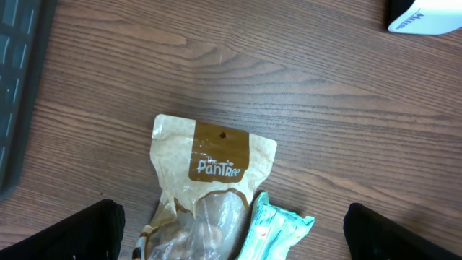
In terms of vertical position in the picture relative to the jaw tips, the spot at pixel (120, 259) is further down.
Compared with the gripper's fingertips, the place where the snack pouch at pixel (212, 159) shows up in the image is higher.
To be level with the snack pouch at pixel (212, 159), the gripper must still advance 5.6 inches.
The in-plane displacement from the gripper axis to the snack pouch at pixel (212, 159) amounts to 0.8 inches to the left and 2.6 inches down.
